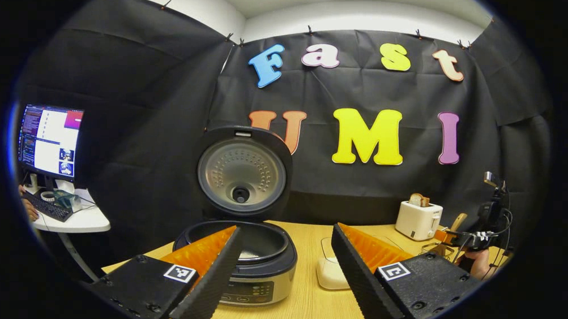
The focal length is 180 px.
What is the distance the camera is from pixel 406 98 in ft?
2.17

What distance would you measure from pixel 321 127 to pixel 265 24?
163.8 cm

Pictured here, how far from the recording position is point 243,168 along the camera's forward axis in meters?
0.36

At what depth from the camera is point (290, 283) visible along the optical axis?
23.0 cm

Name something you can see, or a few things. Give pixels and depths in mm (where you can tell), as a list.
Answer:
- small white desk (72, 221)
- rice cooker (248, 264): 213 mm
- monitor (48, 140)
- clear rice container (332, 272)
- inner pot (256, 241): 379 mm

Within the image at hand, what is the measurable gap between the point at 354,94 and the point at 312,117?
0.24 meters

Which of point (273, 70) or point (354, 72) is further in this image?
point (273, 70)

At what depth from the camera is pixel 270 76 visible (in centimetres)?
94.7

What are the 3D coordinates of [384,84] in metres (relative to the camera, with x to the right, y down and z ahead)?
(0.488, -0.411, 0.707)

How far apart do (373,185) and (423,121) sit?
16.46 inches

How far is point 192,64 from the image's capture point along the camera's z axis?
826 millimetres

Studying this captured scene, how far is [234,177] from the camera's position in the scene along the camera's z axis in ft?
1.22

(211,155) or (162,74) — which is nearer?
(211,155)

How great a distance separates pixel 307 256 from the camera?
1.502ft

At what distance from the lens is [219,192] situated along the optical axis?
374 millimetres

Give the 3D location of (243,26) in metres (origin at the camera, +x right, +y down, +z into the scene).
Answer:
(-0.497, -1.758, 1.513)

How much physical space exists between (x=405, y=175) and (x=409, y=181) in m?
0.04

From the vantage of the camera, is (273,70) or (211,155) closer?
(211,155)
